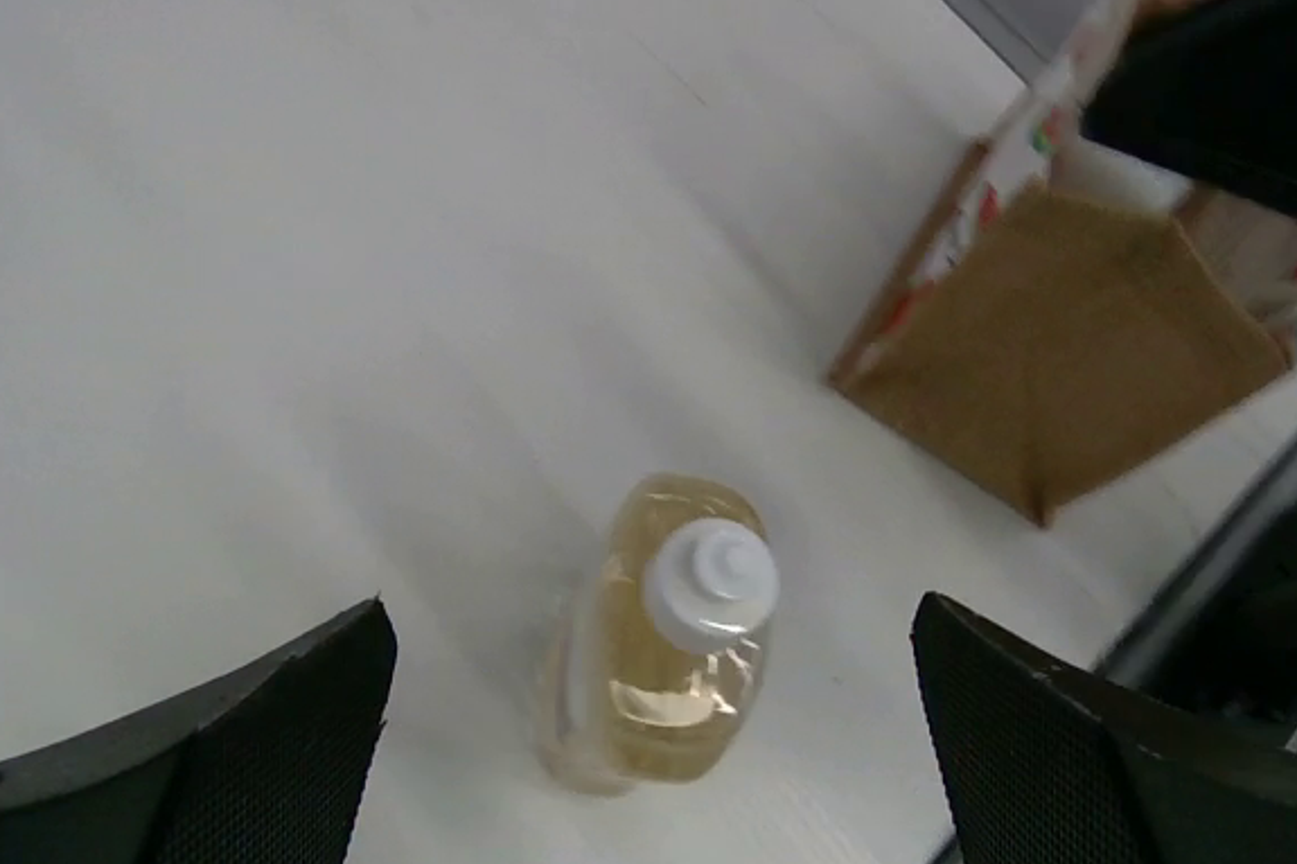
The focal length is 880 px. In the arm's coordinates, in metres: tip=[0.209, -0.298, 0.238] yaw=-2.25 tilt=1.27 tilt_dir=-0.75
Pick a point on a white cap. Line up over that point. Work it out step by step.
White cap: pixel (711, 583)
Spot straight below the gripper: (527, 764)
Error right in the picture ≈ 0.025 m
Error up in the picture ≈ 0.022 m
Picture right, in the arm's axes = (cos(yaw), sin(yaw)) = (cos(-2.25), sin(-2.25)) = (-0.628, -0.778)
Picture up, in the arm's axes = (-sin(yaw), cos(yaw)) = (0.778, -0.628)
Move = error right × picture right + error up × picture up = 0.025 × (-0.628, -0.778) + 0.022 × (0.778, -0.628) = (0.001, -0.033) m
Goal = tip + move = (0.209, -0.298) + (0.001, -0.033) = (0.210, -0.331) m
Length of the move = √(0.001² + (-0.033)²) = 0.033 m
Already lined up (within 0.02 m)? 0.033 ≥ 0.02, so no
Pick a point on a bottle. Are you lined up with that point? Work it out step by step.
Bottle: pixel (657, 653)
Spot straight below the gripper: (527, 764)
Error right in the picture ≈ 0.019 m
Error up in the picture ≈ 0.011 m
Picture right, in the arm's axes = (cos(yaw), sin(yaw)) = (cos(-2.25), sin(-2.25)) = (-0.628, -0.778)
Picture up, in the arm's axes = (-sin(yaw), cos(yaw)) = (0.778, -0.628)
Move = error right × picture right + error up × picture up = 0.019 × (-0.628, -0.778) + 0.011 × (0.778, -0.628) = (-0.003, -0.022) m
Goal = tip + move = (0.209, -0.298) + (-0.003, -0.022) = (0.206, -0.320) m
Length of the move = √((-0.003)² + (-0.022)²) = 0.022 m
Lined up (within 0.02 m)? 0.022 ≥ 0.02, so no
